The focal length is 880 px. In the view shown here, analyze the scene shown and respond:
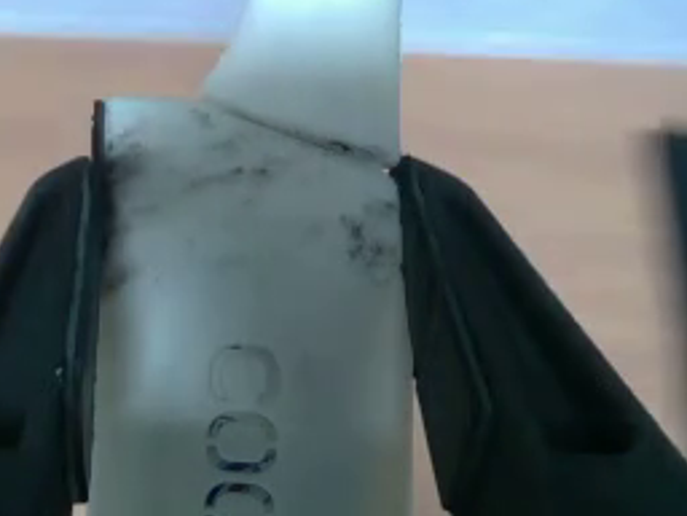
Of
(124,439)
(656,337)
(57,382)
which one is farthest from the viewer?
(656,337)

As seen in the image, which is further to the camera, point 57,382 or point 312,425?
point 312,425

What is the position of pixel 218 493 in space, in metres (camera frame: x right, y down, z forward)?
(-0.016, 0.029, 0.111)

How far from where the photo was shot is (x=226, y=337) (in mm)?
113

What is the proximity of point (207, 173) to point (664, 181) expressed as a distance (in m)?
0.512

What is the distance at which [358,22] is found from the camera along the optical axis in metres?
0.128

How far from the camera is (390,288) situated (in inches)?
4.68

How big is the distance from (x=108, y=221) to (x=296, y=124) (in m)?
0.029

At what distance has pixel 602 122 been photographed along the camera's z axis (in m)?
0.618

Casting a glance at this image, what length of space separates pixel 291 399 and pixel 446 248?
27 mm

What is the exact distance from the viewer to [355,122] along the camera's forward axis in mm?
124

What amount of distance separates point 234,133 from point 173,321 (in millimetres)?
27

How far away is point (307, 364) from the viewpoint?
0.375ft

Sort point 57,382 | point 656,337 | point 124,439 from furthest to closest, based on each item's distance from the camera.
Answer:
point 656,337 > point 124,439 > point 57,382

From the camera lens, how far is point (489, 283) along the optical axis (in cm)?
10.5

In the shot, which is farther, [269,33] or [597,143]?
[597,143]

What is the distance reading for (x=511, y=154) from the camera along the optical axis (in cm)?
59.7

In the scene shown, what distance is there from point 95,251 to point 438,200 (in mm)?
44

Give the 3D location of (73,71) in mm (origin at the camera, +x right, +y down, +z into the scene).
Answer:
(-206, -142, 642)

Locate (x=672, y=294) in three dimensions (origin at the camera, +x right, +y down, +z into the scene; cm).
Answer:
(17.7, 1.9, 53.0)

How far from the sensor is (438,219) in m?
0.114

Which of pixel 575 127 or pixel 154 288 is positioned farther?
pixel 575 127
